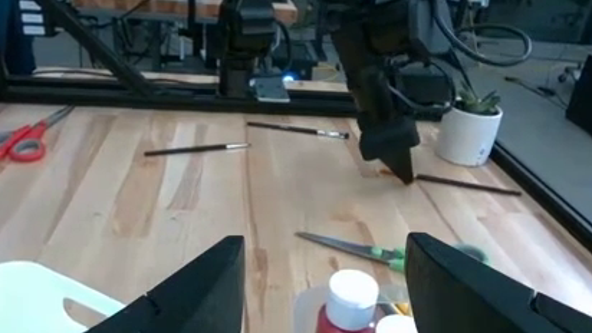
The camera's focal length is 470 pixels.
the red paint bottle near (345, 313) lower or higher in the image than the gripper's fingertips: lower
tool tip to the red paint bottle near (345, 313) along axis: 10.7 centimetres
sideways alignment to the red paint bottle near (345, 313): 1.7 centimetres to the right
